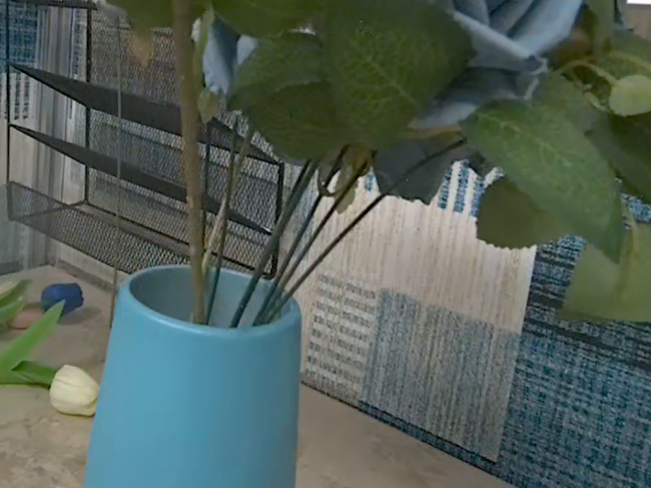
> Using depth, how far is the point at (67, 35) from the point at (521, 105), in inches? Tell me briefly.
I get 30.2 inches.
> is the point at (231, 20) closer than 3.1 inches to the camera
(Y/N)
N
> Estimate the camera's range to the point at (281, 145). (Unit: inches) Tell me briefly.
About 8.4 inches.
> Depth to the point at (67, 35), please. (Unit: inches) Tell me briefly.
Maybe 32.3 inches.
